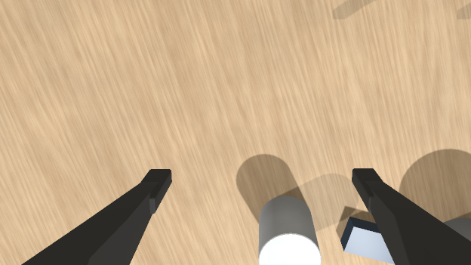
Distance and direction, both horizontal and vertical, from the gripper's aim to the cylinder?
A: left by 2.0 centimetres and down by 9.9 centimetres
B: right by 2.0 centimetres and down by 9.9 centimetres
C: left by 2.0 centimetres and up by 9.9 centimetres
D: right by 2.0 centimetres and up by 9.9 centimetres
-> B
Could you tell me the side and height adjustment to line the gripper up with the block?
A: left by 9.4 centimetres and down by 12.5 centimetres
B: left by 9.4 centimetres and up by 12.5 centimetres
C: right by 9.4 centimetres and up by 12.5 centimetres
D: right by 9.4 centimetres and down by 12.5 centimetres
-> D
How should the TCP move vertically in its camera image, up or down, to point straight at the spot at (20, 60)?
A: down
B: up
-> B
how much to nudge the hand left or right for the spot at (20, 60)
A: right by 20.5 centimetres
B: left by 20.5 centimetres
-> B
